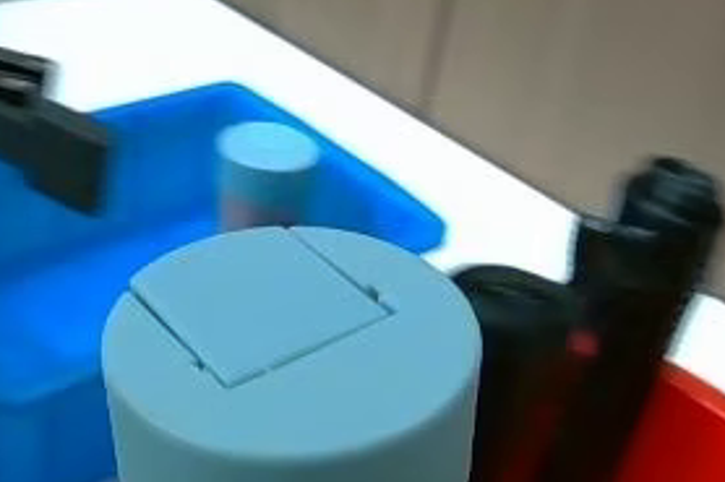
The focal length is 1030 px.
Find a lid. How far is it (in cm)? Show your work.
Pixel: (288, 366)
Endpoints: (110, 405), (473, 405)
Size in the image = 473 - 110 = 363 px
True size ≈ 4.2 cm
Distance = focal length * true size / size in the image = 1030 * 4.2 / 363 = 11.9 cm
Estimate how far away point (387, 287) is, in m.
0.132
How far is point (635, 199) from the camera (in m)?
0.365
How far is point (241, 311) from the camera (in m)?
0.128
